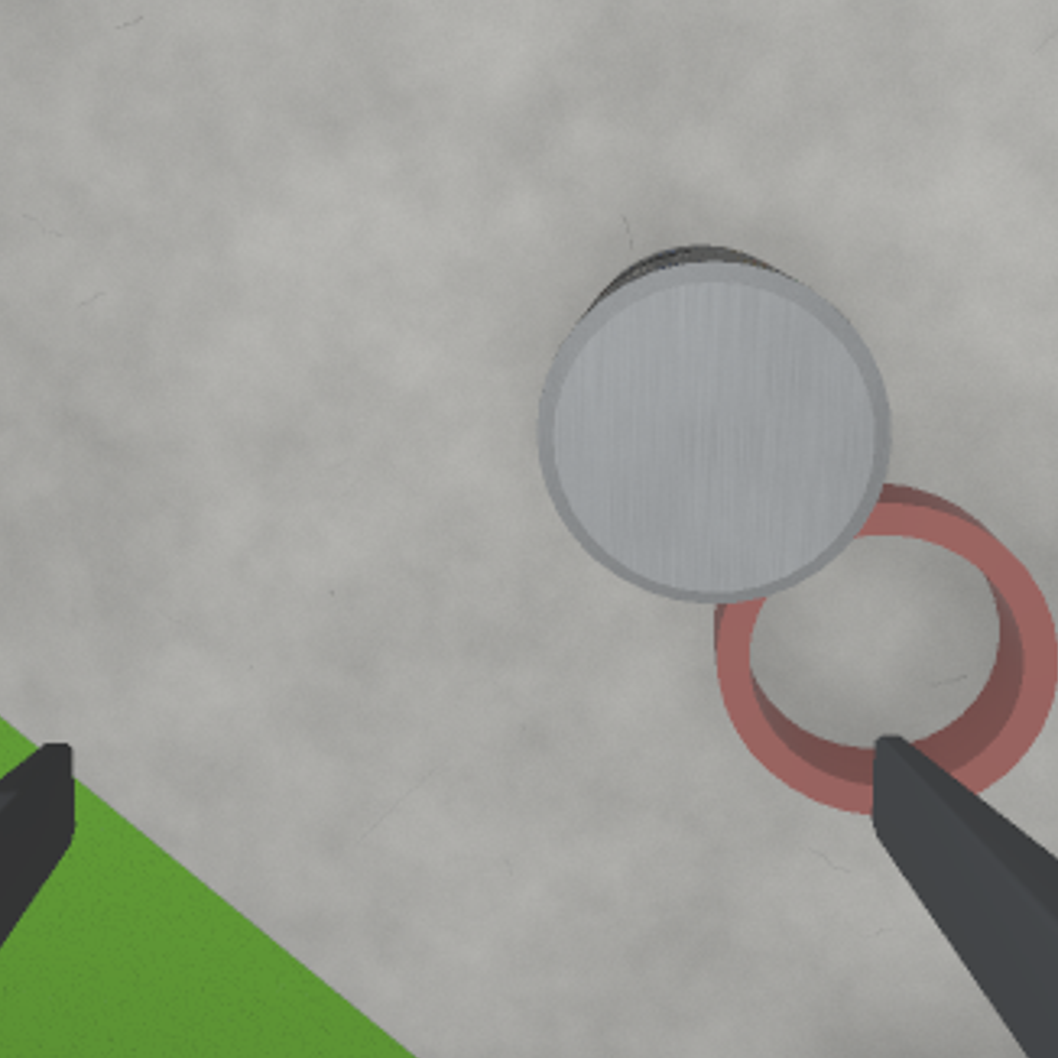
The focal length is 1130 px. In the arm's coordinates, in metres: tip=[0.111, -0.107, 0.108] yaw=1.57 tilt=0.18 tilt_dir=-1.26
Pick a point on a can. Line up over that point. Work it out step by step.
Can: pixel (712, 426)
Spot straight below the gripper: (585, 455)
Gap right in the picture ≈ 0.034 m
Gap up in the picture ≈ 0.032 m
Picture right, in the arm's axes = (cos(yaw), sin(yaw)) = (cos(1.57), sin(1.57)) = (0.001, 1.000)
Picture up, in the arm's axes = (-sin(yaw), cos(yaw)) = (-1.000, 0.001)
Move = gap right * picture right + gap up * picture up = 0.034 * (0.001, 1.000) + 0.032 * (-1.000, 0.001) = (-0.032, 0.034) m
Goal = tip + move = (0.111, -0.107) + (-0.032, 0.034) = (0.079, -0.073) m
Distance to move = sqrt((-0.032)^2 + 0.034^2) = 0.047 m
Lined up to begin with (within 0.02 m)? 0.047 >= 0.02, so no
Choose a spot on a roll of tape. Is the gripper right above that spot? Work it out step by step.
Roll of tape: pixel (962, 738)
Spot straight below the gripper: (585, 455)
Gap right in the picture ≈ 0.115 m
Gap up in the picture ≈ -0.080 m
Picture right, in the arm's axes = (cos(yaw), sin(yaw)) = (cos(1.57), sin(1.57)) = (0.001, 1.000)
Picture up, in the arm's axes = (-sin(yaw), cos(yaw)) = (-1.000, 0.001)
Move = gap right * picture right + gap up * picture up = 0.115 * (0.001, 1.000) + (-0.080) * (-1.000, 0.001) = (0.080, 0.115) m
Goal = tip + move = (0.111, -0.107) + (0.080, 0.115) = (0.191, 0.008) m
Distance to move = sqrt(0.080^2 + 0.115^2) = 0.140 m
Lined up (within 0.02 m)? 0.140 >= 0.02, so no
